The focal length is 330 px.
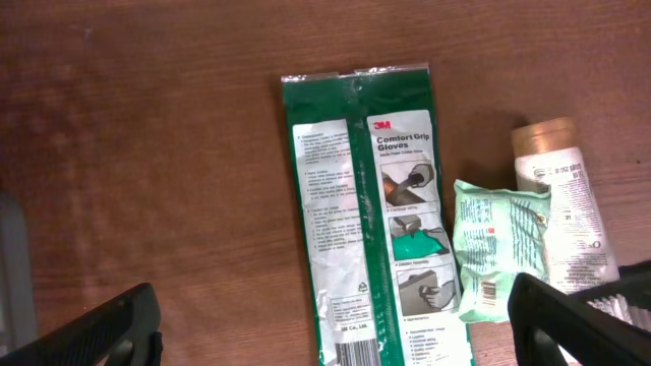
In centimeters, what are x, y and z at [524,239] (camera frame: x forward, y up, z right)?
(27.1, -4.6, 16.4)

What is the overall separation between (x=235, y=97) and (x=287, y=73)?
2.17 inches

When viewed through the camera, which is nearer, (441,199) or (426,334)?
(426,334)

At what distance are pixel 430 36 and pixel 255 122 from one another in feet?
0.640

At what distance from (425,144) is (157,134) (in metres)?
0.252

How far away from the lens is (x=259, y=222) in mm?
306

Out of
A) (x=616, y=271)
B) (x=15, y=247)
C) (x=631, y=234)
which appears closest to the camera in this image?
(x=616, y=271)

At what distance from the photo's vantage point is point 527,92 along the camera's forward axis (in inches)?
12.87

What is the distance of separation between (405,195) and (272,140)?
0.134 m

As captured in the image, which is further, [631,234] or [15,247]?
[631,234]

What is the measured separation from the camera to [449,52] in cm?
32.9

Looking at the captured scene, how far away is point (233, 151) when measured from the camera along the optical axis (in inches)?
12.30

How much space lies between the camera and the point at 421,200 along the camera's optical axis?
0.293 metres

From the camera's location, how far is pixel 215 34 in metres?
0.324

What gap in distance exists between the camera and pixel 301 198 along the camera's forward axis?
298 millimetres

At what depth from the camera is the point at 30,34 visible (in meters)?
0.318

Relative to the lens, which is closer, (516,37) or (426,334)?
(426,334)

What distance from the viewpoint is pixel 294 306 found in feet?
0.982

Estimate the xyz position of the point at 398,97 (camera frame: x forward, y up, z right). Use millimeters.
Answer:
(311, 82, 67)

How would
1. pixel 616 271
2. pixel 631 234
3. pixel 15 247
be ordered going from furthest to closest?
pixel 631 234
pixel 15 247
pixel 616 271

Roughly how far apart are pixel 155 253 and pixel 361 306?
0.631 feet

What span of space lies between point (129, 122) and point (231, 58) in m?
0.115

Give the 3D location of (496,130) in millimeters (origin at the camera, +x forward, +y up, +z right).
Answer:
(322, 52, 167)
